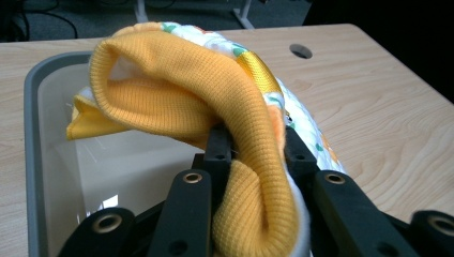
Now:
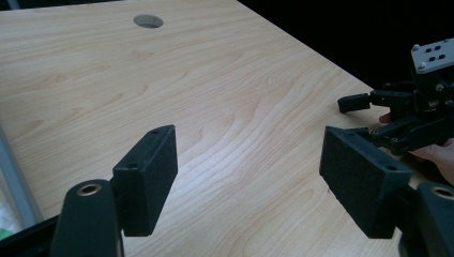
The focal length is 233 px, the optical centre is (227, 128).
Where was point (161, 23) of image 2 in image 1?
[310, 53]
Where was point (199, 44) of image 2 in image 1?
[345, 80]
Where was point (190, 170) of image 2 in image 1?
hidden
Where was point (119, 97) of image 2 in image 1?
hidden
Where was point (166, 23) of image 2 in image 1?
[314, 54]
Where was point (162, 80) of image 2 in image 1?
[323, 112]
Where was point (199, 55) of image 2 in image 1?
[347, 91]
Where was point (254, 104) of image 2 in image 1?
[399, 148]
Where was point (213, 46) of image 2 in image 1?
[356, 84]
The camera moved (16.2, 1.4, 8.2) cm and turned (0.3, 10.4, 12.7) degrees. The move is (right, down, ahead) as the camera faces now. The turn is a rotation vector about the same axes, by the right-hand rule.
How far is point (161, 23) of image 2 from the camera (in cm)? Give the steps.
In image 1: (310, 53)
Lens distortion: small
Corrected for the turn = (310, 53) rotated by (-0.3, -10.4, -12.7) degrees = (248, 46)
Shift in x = 248 − 161 = 87 px
Pixels from centre = 248 − 227 = 21 px
Depth = (focal length × move right − pixels from centre × move ahead) ÷ shift = (233 × 16.2 − 21 × 8.2) ÷ 87 = (3774.6 − 172.2) ÷ 87 = 3602.4 ÷ 87 = 41.4 cm
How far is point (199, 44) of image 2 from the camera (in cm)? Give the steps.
In image 1: (345, 80)
Lens distortion: small
Corrected for the turn = (345, 80) rotated by (-0.3, -10.4, -12.7) degrees = (284, 66)
Shift in x = 284 − 199 = 85 px
Pixels from centre = 284 − 227 = 57 px
Depth = (focal length × move right − pixels from centre × move ahead) ÷ shift = (233 × 16.2 − 57 × 8.2) ÷ 85 = (3774.6 − 467.4) ÷ 85 = 3307.2 ÷ 85 = 38.9 cm
